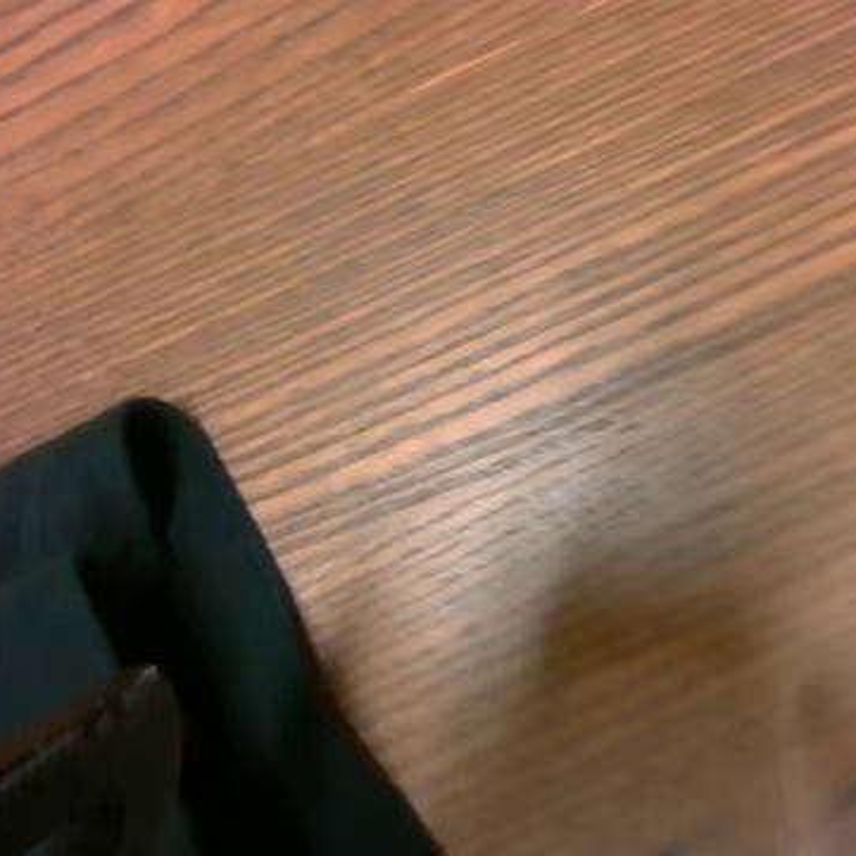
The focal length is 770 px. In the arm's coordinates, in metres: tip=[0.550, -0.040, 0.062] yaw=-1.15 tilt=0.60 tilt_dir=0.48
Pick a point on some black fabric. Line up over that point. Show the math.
Black fabric: pixel (86, 569)
Spot straight below the gripper: (551, 649)
Error right in the image ≈ -0.097 m
Error up in the image ≈ 0.015 m
Image right, in the arm's axes = (cos(yaw), sin(yaw)) = (cos(-1.15), sin(-1.15)) = (0.408, -0.913)
Image up, in the arm's axes = (-sin(yaw), cos(yaw)) = (0.913, 0.408)
Move = error right * image right + error up * image up = -0.097 * (0.408, -0.913) + 0.015 * (0.913, 0.408) = (-0.026, 0.095) m
New position = tip + move = (0.550, -0.040) + (-0.026, 0.095) = (0.524, 0.055) m
Length of the move = sqrt((-0.026)^2 + 0.095^2) = 0.098 m
Lined up before the move (within 0.02 m)? 0.098 >= 0.02, so no
